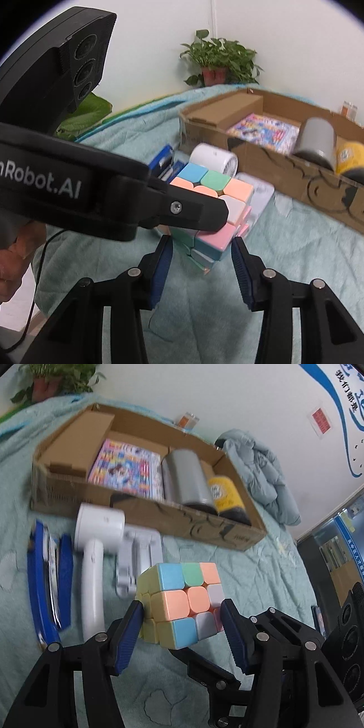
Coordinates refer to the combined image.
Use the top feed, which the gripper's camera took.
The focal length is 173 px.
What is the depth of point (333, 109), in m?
0.653
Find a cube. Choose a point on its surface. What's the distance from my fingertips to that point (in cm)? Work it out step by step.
Where the fingertips would meet: at (202, 241), depth ≈ 12.9 cm
Cube: at (228, 193), depth ≈ 12.5 cm
Ahead = object depth - fingertip depth = 12.5 - 12.9 = -0.4 cm
Right of the fingertips ≈ 1.9 cm
Down from the fingertips ≈ -3.7 cm
Distance = √(ahead² + right² + down²) = √((-0.4)² + 1.9² + (-3.7)²) = 4.2 cm
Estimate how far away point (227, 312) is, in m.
0.138
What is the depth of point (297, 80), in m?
0.696
